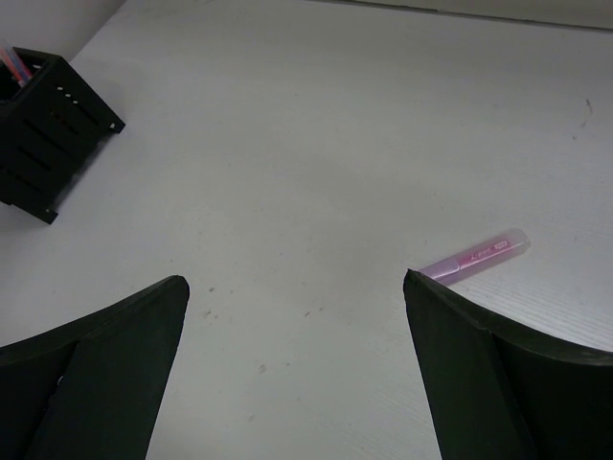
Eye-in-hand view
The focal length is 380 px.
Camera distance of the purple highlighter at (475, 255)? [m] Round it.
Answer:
Approximately 0.37 m.
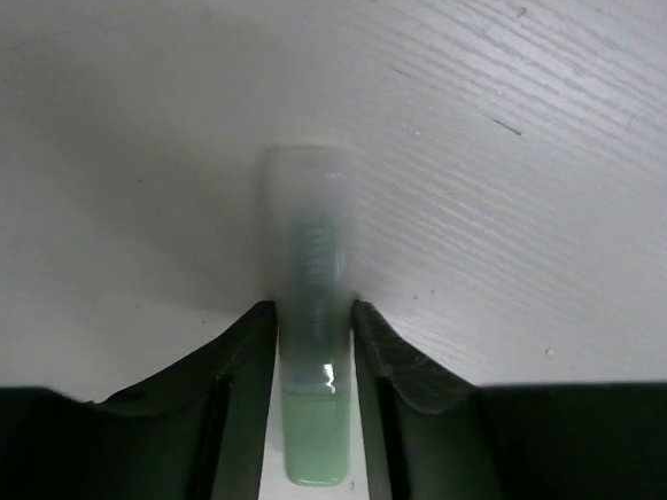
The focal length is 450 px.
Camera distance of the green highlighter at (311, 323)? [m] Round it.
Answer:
Approximately 0.14 m.
